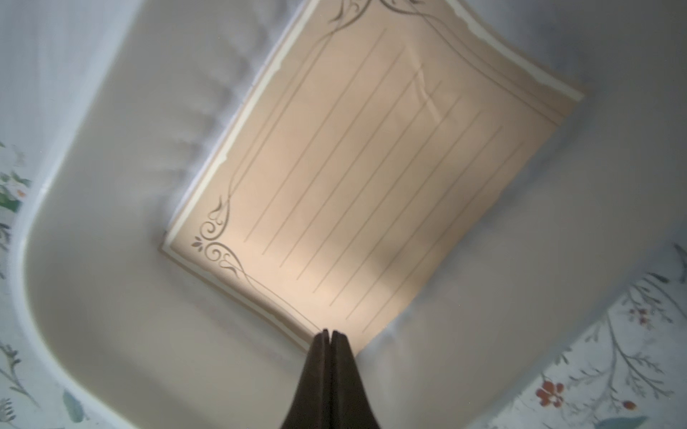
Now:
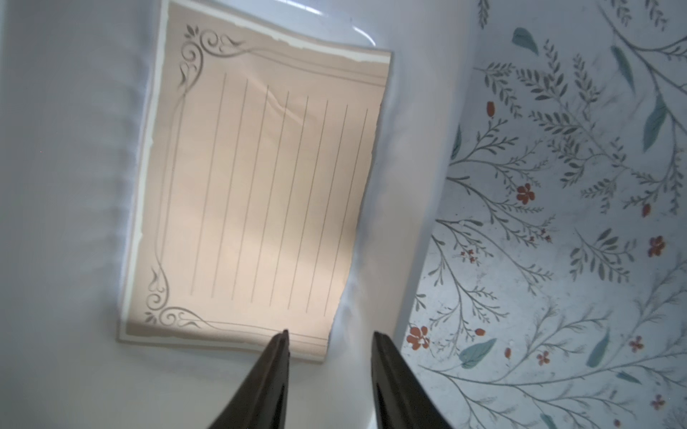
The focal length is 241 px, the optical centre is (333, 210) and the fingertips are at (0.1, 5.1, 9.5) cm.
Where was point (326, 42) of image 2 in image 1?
[509, 43]
